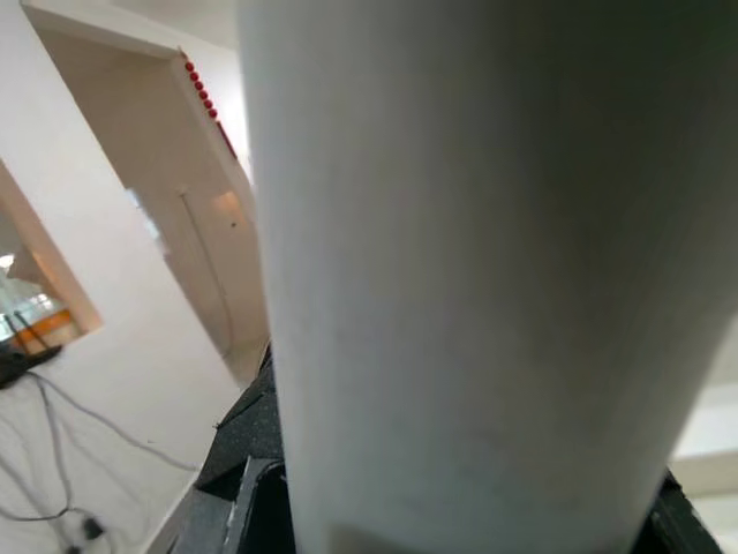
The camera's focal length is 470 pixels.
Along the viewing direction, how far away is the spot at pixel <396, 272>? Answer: That's 0.050 m.
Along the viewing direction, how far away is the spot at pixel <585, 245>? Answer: That's 0.047 m.
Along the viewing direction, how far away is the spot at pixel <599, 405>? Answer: That's 0.053 m.
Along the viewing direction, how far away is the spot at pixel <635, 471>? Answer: That's 0.057 m.
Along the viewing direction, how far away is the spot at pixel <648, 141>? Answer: That's 0.046 m.
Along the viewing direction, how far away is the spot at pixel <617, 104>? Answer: That's 0.045 m.
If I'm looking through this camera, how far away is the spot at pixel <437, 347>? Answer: It's about 0.051 m away.
